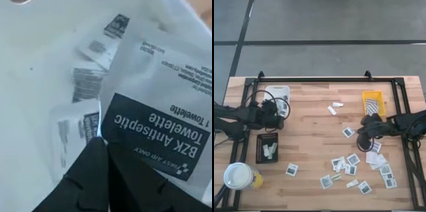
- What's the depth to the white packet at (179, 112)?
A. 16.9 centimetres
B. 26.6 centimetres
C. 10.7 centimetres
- C
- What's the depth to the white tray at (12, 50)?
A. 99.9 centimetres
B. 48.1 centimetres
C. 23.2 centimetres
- C
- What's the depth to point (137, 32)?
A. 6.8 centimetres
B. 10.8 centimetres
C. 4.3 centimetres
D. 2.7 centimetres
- B
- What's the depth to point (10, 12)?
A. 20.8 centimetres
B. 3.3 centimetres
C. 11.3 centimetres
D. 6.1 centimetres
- A
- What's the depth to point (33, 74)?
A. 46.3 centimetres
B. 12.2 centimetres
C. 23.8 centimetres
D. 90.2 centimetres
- C
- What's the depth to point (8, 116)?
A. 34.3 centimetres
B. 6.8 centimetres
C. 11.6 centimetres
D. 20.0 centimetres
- D
